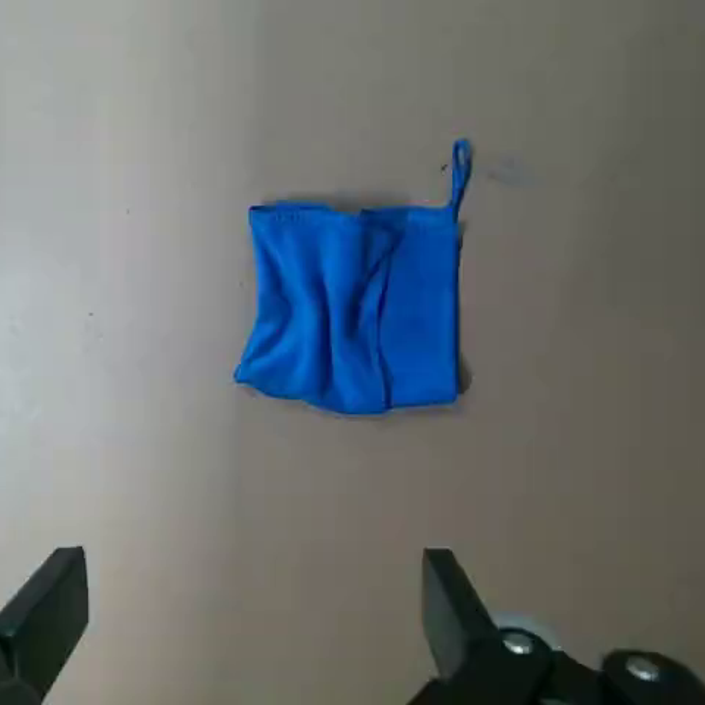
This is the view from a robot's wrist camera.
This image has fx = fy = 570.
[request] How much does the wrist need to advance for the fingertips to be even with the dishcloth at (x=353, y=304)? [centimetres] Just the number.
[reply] 25.3
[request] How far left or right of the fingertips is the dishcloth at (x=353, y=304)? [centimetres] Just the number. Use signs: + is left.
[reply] -5.2
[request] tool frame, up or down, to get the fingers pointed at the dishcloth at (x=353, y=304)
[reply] up
